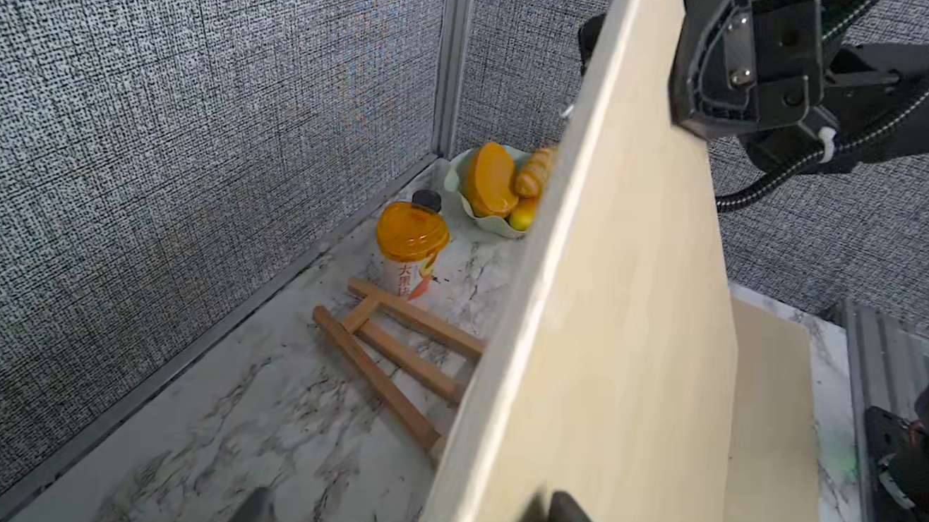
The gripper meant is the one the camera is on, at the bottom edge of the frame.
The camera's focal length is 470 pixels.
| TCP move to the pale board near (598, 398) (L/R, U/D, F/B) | Right: 48 mm; up: 3 mm; forward: 27 mm. |
